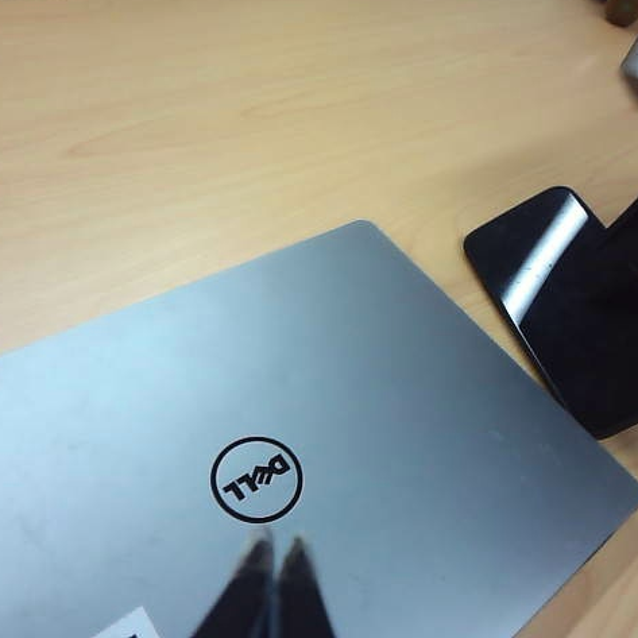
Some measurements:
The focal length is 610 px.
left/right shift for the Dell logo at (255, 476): Left 3 cm.
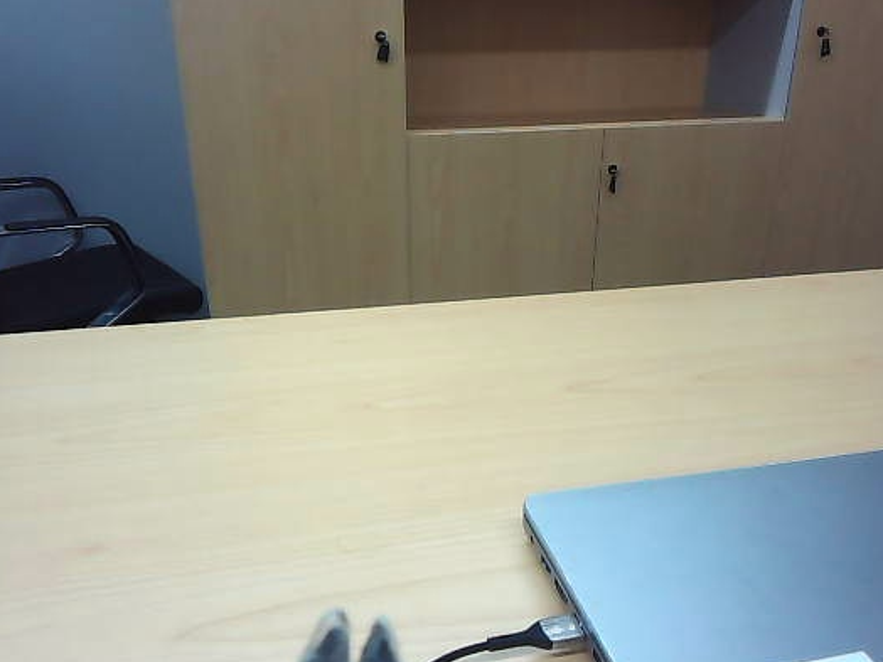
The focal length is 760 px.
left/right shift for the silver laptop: Right 15 cm.
